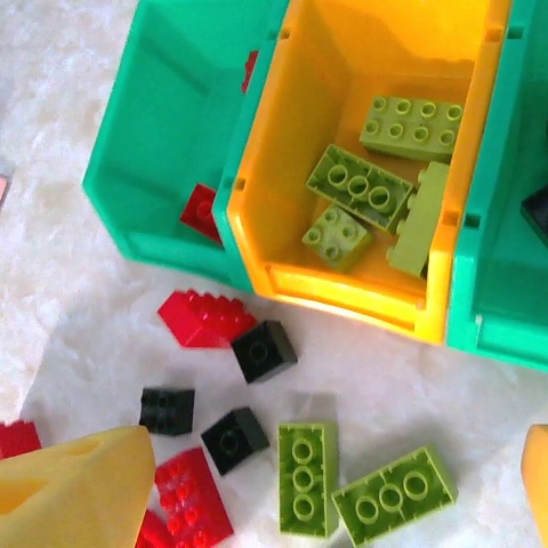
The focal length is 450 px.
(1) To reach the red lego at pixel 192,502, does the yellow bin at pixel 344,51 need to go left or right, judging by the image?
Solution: Left
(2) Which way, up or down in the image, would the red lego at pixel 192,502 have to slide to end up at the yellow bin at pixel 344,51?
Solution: Up
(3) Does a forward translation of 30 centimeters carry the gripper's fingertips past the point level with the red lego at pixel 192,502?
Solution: Yep
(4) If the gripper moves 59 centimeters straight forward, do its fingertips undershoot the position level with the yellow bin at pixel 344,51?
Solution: Nope
